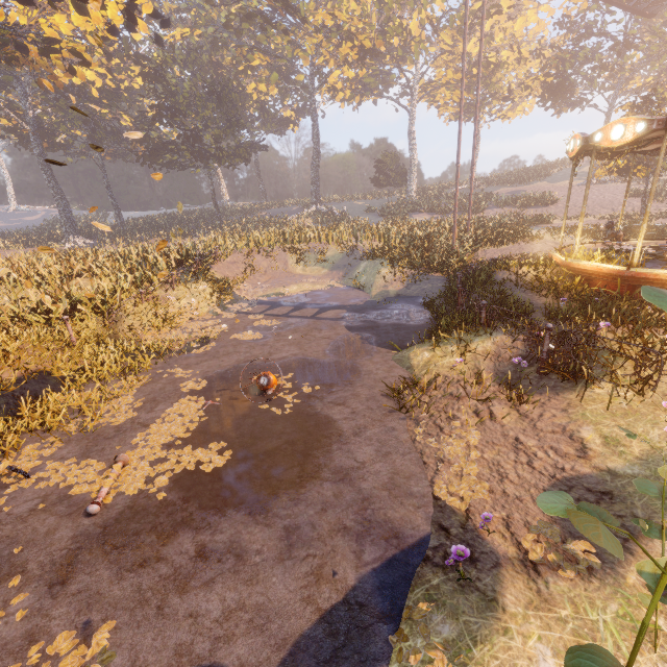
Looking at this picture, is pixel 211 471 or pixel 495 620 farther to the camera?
pixel 211 471

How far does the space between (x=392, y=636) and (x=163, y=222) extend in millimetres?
51890

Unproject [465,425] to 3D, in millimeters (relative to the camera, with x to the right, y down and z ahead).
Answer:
(2329, 1629, 5891)

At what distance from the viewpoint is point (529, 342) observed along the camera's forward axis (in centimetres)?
736

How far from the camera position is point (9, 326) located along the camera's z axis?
1106 cm

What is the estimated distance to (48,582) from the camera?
13.0 feet

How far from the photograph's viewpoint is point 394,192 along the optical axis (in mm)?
51844

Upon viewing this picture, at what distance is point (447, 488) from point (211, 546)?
3284 millimetres

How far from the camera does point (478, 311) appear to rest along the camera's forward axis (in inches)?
356

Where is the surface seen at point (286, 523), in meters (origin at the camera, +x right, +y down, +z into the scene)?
(-0.64, 2.56, 4.48)

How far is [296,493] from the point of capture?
16.3 ft

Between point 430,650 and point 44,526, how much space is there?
5.24m

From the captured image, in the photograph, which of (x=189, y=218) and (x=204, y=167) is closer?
(x=204, y=167)

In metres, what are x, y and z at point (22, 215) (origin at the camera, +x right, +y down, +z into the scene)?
(-62.62, -23.81, 67.12)

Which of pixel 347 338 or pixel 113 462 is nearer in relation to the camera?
pixel 113 462

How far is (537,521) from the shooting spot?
4.06 metres

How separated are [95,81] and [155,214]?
2555 centimetres

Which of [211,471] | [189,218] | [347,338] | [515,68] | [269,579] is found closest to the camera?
[269,579]

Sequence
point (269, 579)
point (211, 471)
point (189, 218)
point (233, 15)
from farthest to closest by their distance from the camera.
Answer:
point (189, 218), point (233, 15), point (211, 471), point (269, 579)

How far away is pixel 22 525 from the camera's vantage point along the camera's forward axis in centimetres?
474

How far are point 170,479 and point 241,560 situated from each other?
206cm

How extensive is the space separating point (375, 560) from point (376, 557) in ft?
0.14

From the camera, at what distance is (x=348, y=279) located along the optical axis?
18469 millimetres
